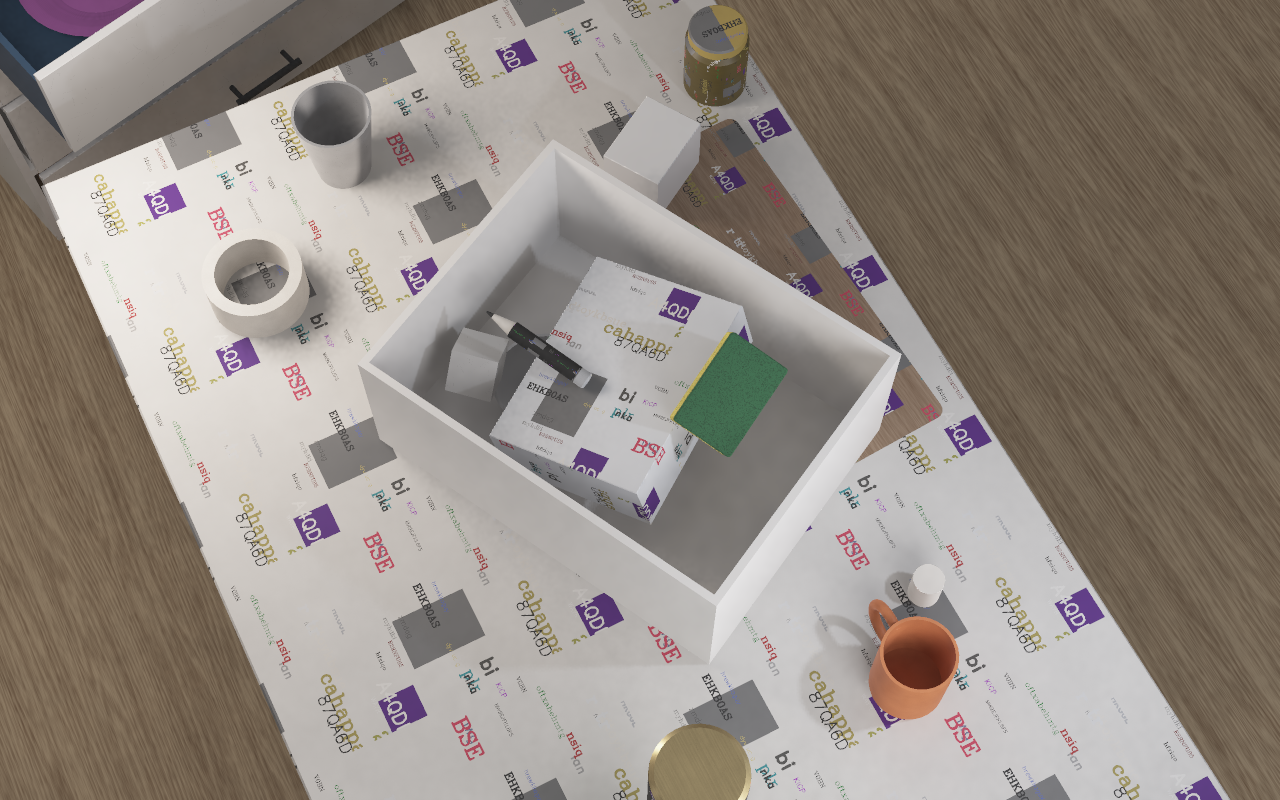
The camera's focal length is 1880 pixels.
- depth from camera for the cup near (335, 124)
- Roughly 1.99 meters from the viewpoint.
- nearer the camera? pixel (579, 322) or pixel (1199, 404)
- Pixel (579, 322) is nearer.
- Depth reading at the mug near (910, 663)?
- Roughly 1.78 meters from the viewpoint.
